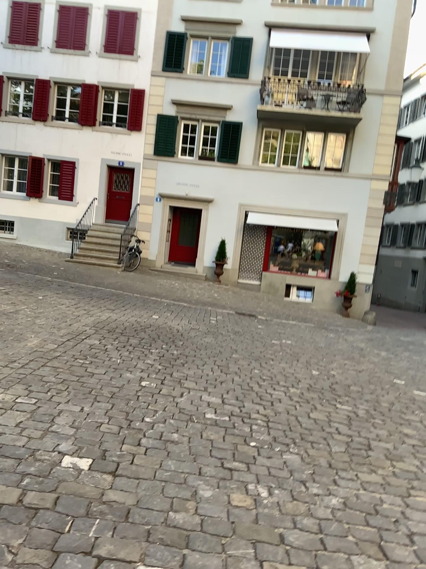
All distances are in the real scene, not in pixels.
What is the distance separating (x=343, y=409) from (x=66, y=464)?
2.69 metres

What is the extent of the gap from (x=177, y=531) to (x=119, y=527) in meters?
0.25

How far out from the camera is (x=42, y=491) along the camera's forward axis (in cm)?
224

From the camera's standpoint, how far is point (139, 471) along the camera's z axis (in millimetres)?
2572

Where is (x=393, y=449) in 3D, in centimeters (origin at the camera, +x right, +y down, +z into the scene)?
(134, 126, 350)

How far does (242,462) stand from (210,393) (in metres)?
1.29

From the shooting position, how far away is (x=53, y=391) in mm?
3576

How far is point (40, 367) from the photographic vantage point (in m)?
4.14

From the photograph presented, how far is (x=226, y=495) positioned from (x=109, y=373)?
208 cm

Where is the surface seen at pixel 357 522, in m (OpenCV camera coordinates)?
(0.75, 1.25, 2.43)

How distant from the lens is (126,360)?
4.78m

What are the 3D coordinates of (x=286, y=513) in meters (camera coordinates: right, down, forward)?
(0.37, 1.19, 2.39)

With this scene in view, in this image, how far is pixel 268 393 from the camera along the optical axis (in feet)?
14.5

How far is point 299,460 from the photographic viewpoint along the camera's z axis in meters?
3.05

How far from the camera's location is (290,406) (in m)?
4.13

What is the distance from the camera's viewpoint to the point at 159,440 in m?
3.01
